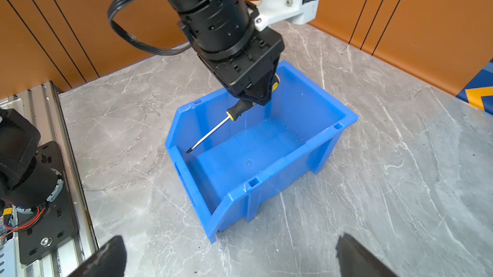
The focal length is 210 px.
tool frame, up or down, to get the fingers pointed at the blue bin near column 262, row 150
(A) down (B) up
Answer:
(A) down
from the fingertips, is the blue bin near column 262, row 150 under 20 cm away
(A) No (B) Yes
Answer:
(A) No
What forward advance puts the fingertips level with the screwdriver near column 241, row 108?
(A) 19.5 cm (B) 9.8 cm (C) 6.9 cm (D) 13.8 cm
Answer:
(A) 19.5 cm
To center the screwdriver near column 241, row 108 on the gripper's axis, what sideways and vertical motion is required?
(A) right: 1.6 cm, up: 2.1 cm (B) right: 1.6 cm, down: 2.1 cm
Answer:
(B) right: 1.6 cm, down: 2.1 cm
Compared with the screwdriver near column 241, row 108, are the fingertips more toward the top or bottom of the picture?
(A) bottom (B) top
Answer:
(A) bottom
